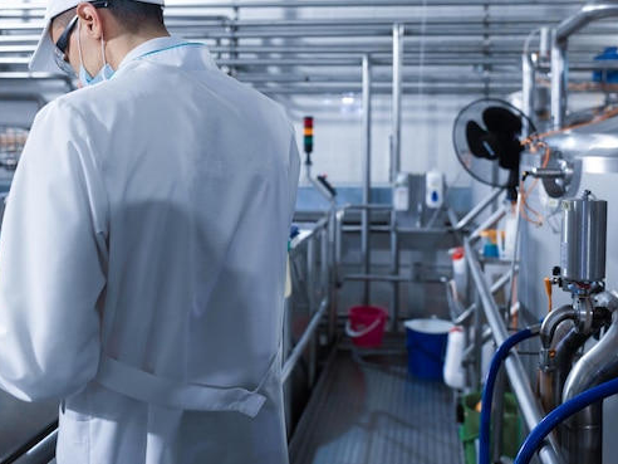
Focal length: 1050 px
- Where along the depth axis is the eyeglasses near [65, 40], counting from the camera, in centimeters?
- Around 193.2cm
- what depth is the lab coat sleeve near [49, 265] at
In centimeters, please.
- Around 161.2cm
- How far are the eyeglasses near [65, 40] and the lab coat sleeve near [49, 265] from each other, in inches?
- Around 20.1in
